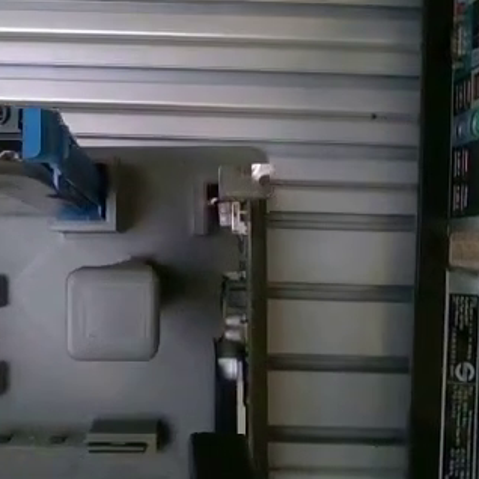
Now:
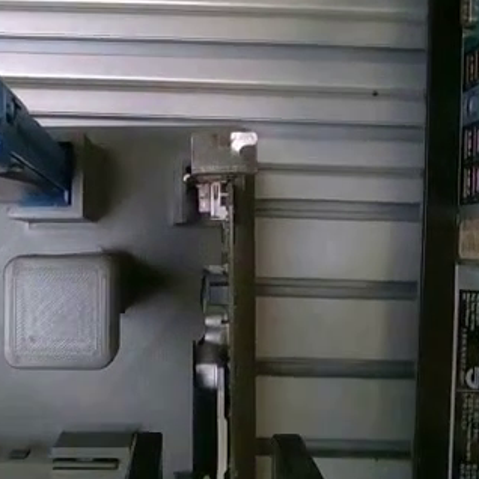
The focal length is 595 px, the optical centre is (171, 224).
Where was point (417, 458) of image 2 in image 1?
[412, 445]
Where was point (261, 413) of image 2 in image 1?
[272, 403]
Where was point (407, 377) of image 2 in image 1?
[402, 371]
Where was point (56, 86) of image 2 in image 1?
[87, 110]
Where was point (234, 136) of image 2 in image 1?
[254, 167]
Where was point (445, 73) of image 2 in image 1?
[436, 99]
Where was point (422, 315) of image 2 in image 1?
[416, 316]
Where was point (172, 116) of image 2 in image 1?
[192, 137]
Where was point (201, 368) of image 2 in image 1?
[222, 361]
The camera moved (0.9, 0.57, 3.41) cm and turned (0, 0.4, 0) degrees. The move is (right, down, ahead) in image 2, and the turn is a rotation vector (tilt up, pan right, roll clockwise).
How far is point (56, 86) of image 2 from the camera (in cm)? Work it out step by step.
Match in image 1: (87, 110)
Lens distortion: small
Corrected for the turn = (87, 110) rotated by (0, -0.4, 0) degrees = (83, 110)
Shift in x = 83 - 56 = 27 px
Pixels from centre = 83 - 171 = -88 px
Depth = (focal length * move right - pixels from centre * move ahead) / shift = (595 * 0.9 - (-88) * 3.41) / 27 = (535.5 - (-300.08)) / 27 = 835.58 / 27 = 30.9 cm
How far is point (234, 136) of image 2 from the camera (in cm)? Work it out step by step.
Match in image 1: (254, 167)
Lens distortion: small
Corrected for the turn = (254, 167) rotated by (0, -0.4, 0) degrees = (250, 167)
Shift in y = 167 - 136 = 31 px
Pixels from centre = 167 - 224 = -57 px
Depth = (focal length * move down - pixels from centre * move ahead) / shift = (595 * 0.57 - (-57) * 3.41) / 31 = (339.15 - (-194.37)) / 31 = 533.52 / 31 = 17.2 cm
